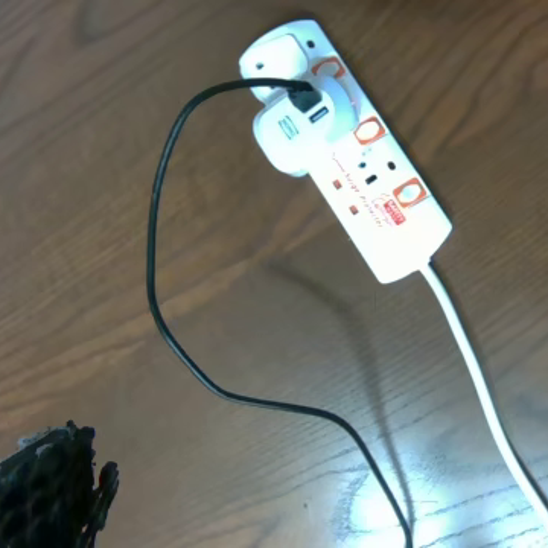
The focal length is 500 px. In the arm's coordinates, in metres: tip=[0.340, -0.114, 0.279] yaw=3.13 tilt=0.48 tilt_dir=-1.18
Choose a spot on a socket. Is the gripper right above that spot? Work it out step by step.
Socket: pixel (355, 145)
Spot straight below the gripper: (398, 322)
Offset right in the picture ≈ -0.030 m
Offset up in the picture ≈ 0.130 m
Picture right, in the arm's axes = (cos(yaw), sin(yaw)) = (cos(3.13), sin(3.13)) = (-1.000, 0.012)
Picture up, in the arm's axes = (-sin(yaw), cos(yaw)) = (-0.012, -1.000)
Move = offset right × picture right + offset up × picture up = -0.030 × (-1.000, 0.012) + 0.130 × (-0.012, -1.000) = (0.028, -0.130) m
New position = tip + move = (0.340, -0.114) + (0.028, -0.130) = (0.368, -0.244) m
Distance to move = √(0.028² + (-0.130)²) = 0.133 m
Lined up (within 0.02 m)? 0.133 ≥ 0.02, so no
